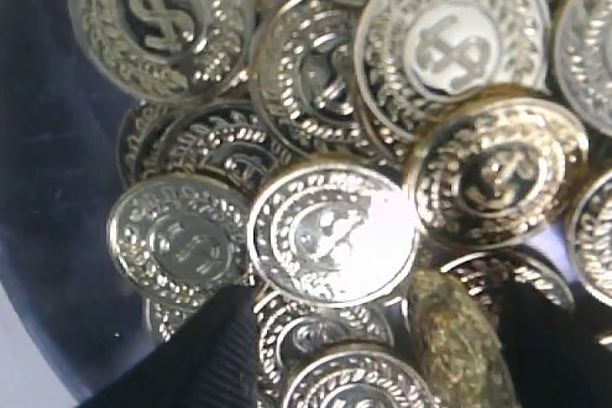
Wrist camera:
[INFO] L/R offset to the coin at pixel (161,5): 3.9 cm to the left
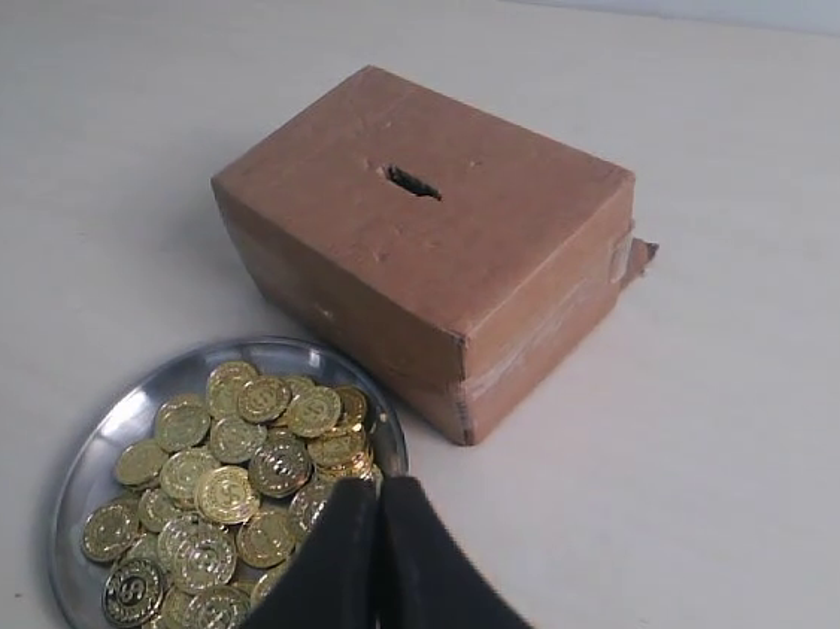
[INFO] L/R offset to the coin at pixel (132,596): 12.2 cm to the left
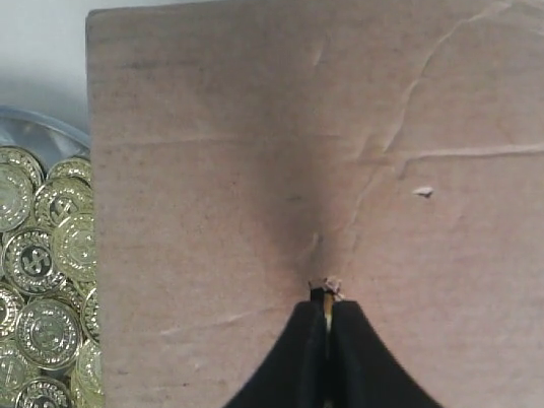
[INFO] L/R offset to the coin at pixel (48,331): 13.2 cm to the left
